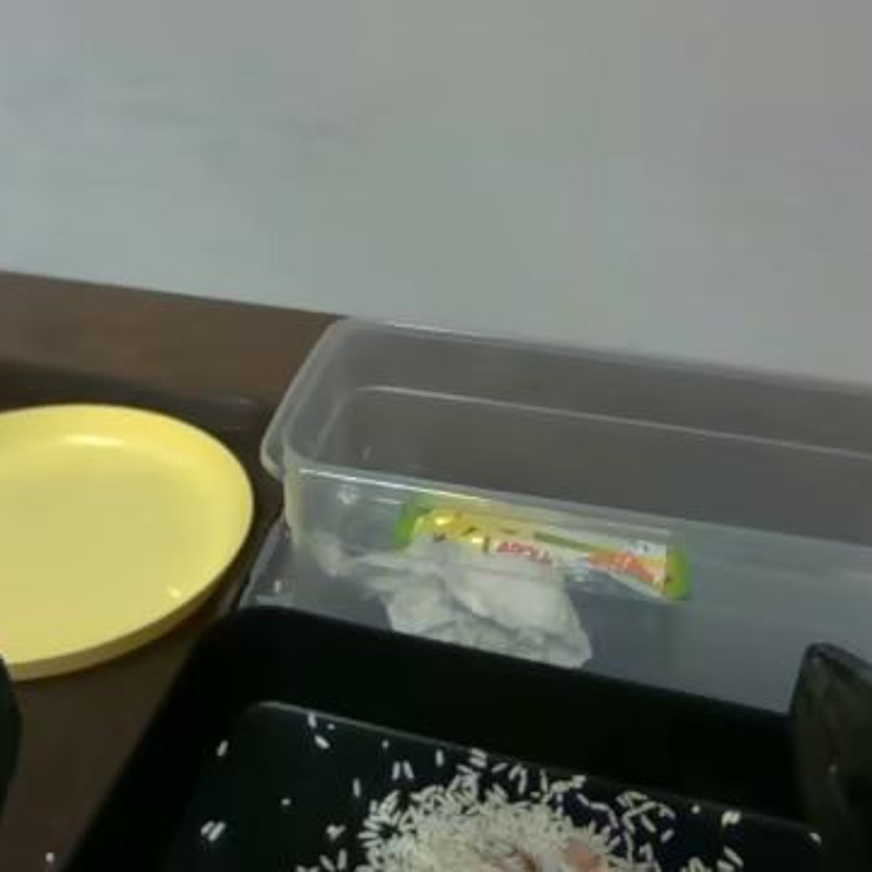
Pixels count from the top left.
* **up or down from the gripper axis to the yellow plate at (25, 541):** down
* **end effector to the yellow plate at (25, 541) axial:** 23.4 cm
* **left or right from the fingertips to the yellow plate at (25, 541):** left
